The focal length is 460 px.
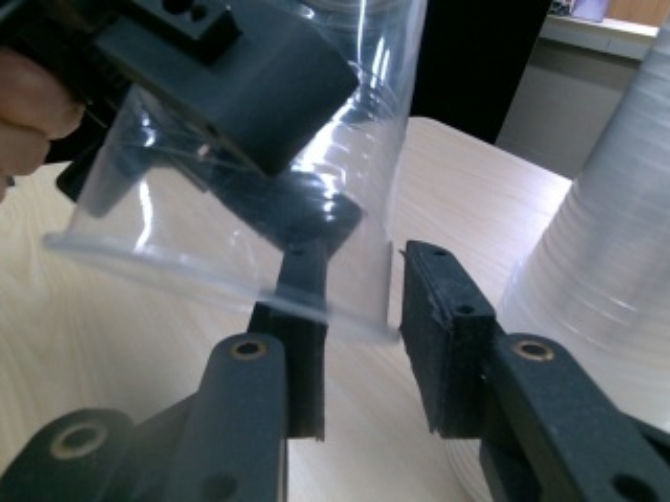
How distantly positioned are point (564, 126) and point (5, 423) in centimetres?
164.6

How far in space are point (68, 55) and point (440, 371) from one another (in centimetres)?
13.5

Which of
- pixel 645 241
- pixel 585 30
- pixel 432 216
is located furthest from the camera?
pixel 585 30

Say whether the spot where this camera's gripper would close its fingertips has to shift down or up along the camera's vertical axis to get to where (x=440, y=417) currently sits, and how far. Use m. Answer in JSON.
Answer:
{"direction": "down", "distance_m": 0.024}

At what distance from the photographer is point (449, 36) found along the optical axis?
1.15m

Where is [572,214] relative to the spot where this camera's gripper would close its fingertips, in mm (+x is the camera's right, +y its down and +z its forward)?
(70, -18, 35)

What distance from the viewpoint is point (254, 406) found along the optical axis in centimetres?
5.8

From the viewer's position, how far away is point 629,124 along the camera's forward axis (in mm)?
130

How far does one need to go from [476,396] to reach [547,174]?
508 millimetres

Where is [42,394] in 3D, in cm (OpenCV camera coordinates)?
(-13.7, 6.7, 20.9)

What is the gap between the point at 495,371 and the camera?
0.07 metres

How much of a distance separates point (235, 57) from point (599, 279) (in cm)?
12.1

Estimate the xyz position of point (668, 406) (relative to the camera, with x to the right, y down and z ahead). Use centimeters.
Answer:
(10.5, 4.9, 14.4)

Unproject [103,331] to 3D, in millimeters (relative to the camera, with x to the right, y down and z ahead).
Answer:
(-127, 44, 246)

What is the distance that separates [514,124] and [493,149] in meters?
1.16

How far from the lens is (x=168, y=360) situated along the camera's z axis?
0.772 feet

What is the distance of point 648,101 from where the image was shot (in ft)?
0.41

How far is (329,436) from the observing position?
211 millimetres

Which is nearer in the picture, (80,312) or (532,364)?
(532,364)

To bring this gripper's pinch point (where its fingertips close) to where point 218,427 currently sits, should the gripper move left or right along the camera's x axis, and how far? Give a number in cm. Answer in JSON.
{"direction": "left", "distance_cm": 2.1}

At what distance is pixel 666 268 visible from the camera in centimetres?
12.4

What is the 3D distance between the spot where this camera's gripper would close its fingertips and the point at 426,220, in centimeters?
29.5

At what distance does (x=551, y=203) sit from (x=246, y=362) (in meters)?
0.46

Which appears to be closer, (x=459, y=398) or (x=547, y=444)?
(x=547, y=444)

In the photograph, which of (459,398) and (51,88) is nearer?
(459,398)

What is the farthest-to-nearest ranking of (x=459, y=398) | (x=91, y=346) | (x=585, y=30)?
(x=585, y=30) > (x=91, y=346) > (x=459, y=398)

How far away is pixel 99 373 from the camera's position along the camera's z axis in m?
0.22
